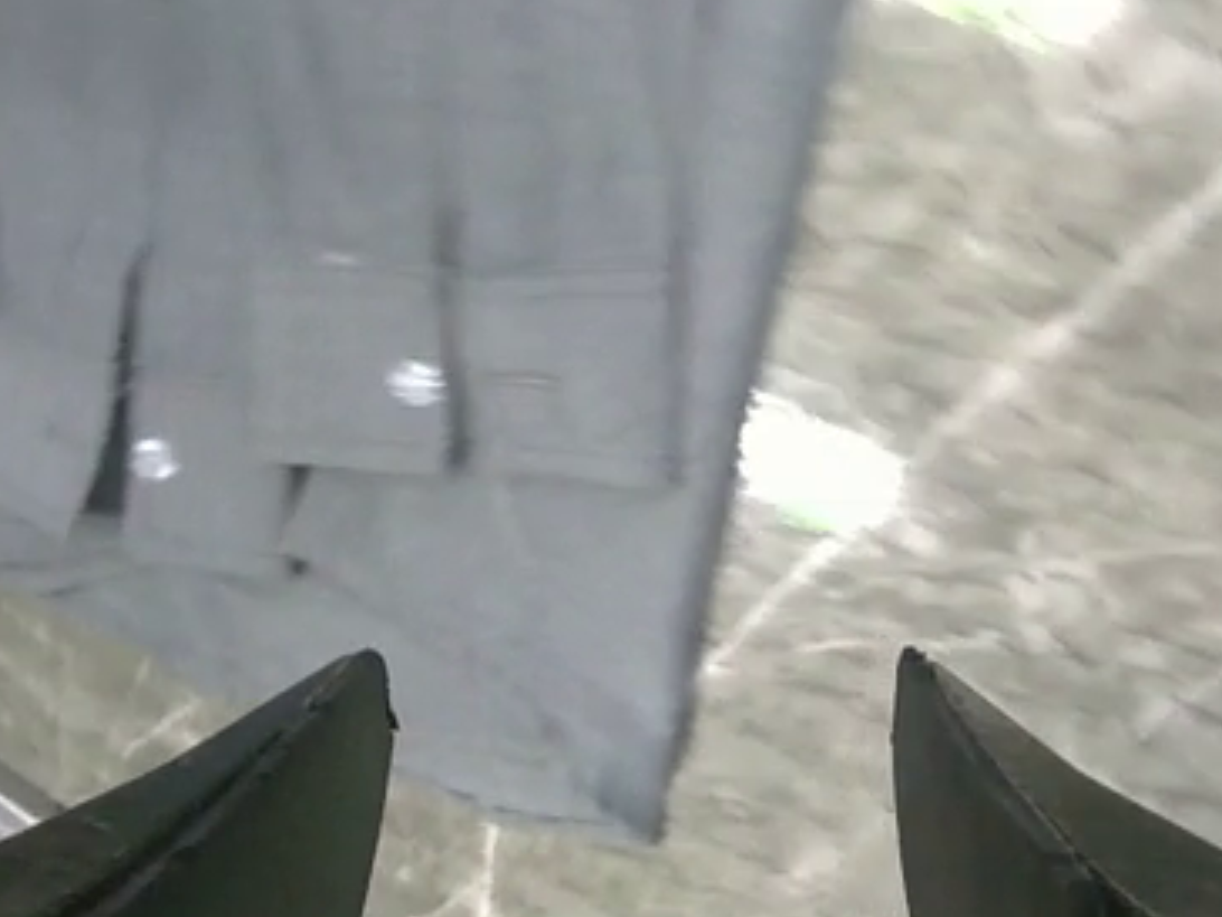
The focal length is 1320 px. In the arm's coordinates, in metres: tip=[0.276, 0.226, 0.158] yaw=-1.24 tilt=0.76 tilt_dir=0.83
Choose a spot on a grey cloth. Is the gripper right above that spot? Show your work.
Grey cloth: pixel (441, 25)
Where the gripper would land: (954, 470)
Gap right in the picture ≈ -0.117 m
Gap up in the picture ≈ 0.095 m
Picture right, in the arm's axes = (cos(yaw), sin(yaw)) = (cos(-1.24), sin(-1.24)) = (0.325, -0.946)
Picture up, in the arm's axes = (-sin(yaw), cos(yaw)) = (0.946, 0.325)
Move = gap right × picture right + gap up × picture up = -0.117 × (0.325, -0.946) + 0.095 × (0.946, 0.325) = (0.052, 0.142) m
Target = tip + move = (0.276, 0.226) + (0.052, 0.142) = (0.328, 0.368) m
Distance to move = √(0.052² + 0.142²) = 0.151 m
Lined up (within 0.02 m)? 0.151 ≥ 0.02, so no
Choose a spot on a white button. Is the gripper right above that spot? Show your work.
White button: pixel (421, 381)
Where the gripper would land: (954, 470)
Gap right in the picture ≈ -0.134 m
Gap up in the picture ≈ 0.013 m
Picture right, in the arm's axes = (cos(yaw), sin(yaw)) = (cos(-1.24), sin(-1.24)) = (0.325, -0.946)
Picture up, in the arm's axes = (-sin(yaw), cos(yaw)) = (0.946, 0.325)
Move = gap right × picture right + gap up × picture up = -0.134 × (0.325, -0.946) + 0.013 × (0.946, 0.325) = (-0.031, 0.131) m
Target = tip + move = (0.276, 0.226) + (-0.031, 0.131) = (0.245, 0.357) m
Distance to move = √((-0.031)² + 0.131²) = 0.135 m
Lined up (within 0.02 m)? 0.135 ≥ 0.02, so no
